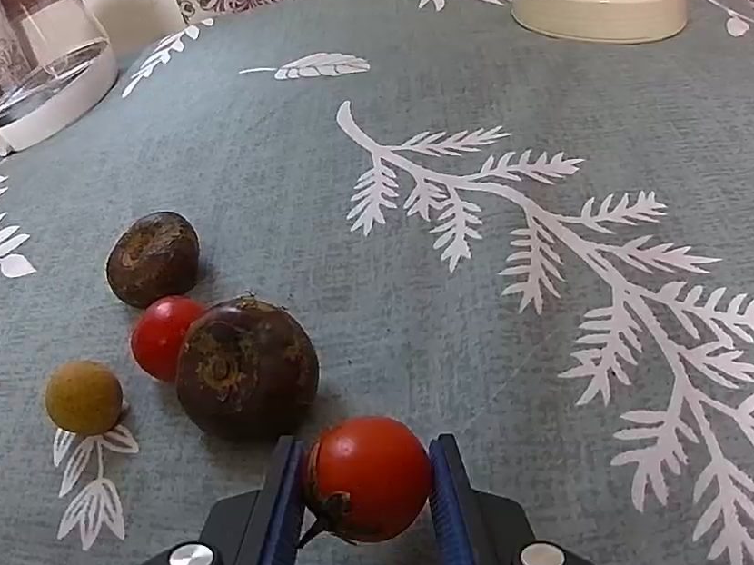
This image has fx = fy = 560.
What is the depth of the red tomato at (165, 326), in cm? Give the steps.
Real size ≈ 2.8 cm
Edge pixels: (145, 371), (179, 296)
Apparent size = √((179 − 145)² + (371 − 296)²) = 82 px
Depth = focal length × real size / apparent size = 560 × 2.8 / 82 = 19.1 cm
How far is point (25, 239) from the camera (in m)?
0.29
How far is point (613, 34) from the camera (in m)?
0.29
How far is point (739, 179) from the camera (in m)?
0.19
